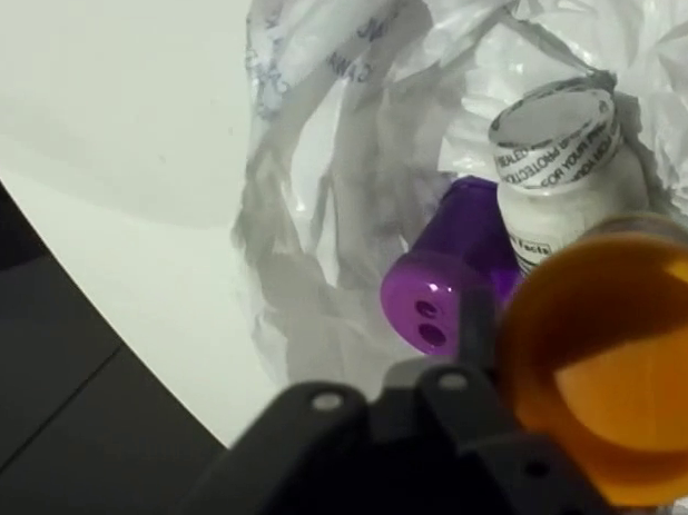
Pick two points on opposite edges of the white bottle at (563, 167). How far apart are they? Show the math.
Physical size ≈ 4.3 cm
Opposite edges: (497, 191), (632, 144)
Size in the image = sqrt((632 - 497)^2 + (191 - 144)^2) = 143 px
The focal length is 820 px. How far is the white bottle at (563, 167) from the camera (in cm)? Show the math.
Depth = focal length * physical size / size in the image = 820 * 4.3 / 143 = 24.7 cm
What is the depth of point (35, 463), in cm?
206.7
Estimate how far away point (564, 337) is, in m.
0.156
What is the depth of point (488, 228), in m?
0.284
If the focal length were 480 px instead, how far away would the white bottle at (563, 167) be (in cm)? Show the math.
Depth = focal length * physical size / size in the image = 480 * 4.3 / 143 = 14.4 cm
